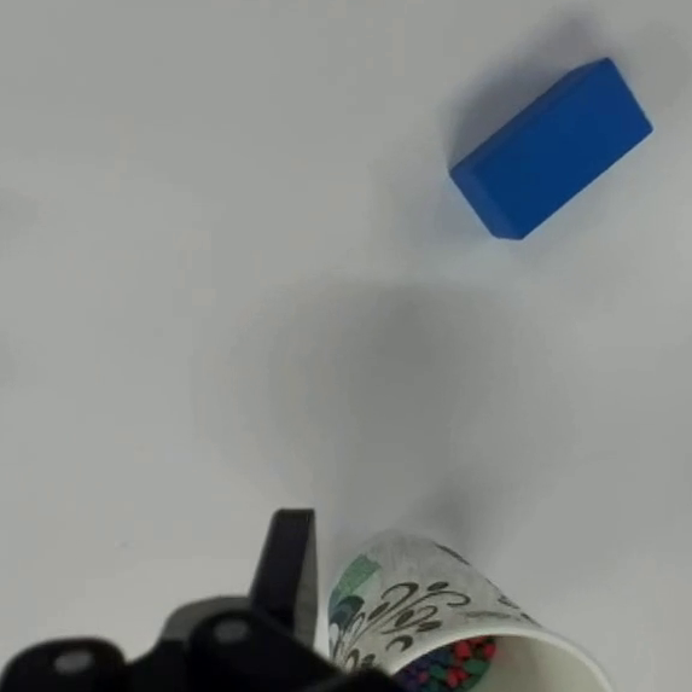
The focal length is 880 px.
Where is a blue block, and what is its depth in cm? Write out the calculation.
Position in the image: (570, 134)
Edges: (476, 211), (627, 88)
Apparent size = sqrt((627 - 476)**2 + (211 - 88)**2) = 195 px
True size ~ 6.2 cm
Depth = focal length * true size / apparent size = 880 * 6.2 / 195 = 28.0 cm
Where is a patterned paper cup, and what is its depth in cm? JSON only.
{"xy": [511, 678], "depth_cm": 31.5}
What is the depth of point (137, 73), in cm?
29.7
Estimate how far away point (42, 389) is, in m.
0.318
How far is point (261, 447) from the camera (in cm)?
33.8
